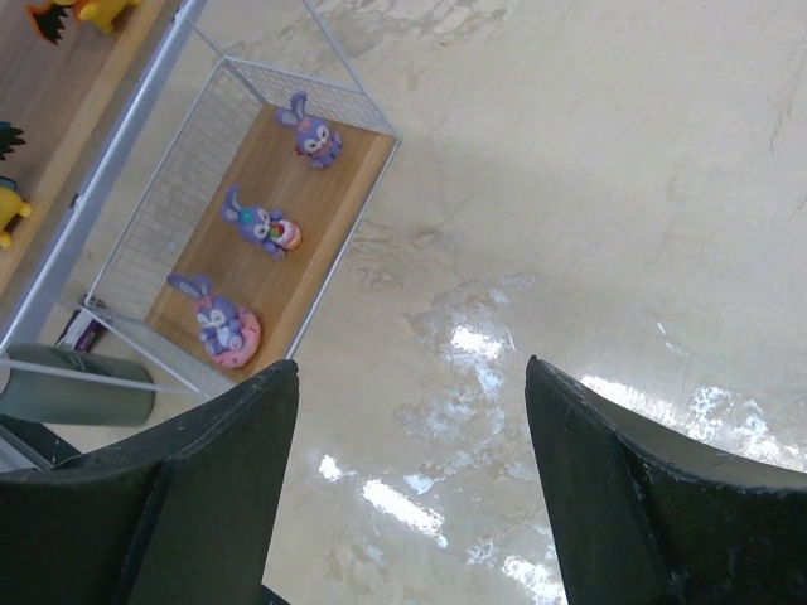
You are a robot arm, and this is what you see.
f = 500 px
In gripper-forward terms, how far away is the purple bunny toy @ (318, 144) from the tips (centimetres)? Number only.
35.3

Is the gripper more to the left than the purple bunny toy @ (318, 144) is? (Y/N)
N.

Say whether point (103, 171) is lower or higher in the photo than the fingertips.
Higher.

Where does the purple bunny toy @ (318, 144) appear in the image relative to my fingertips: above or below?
Above.

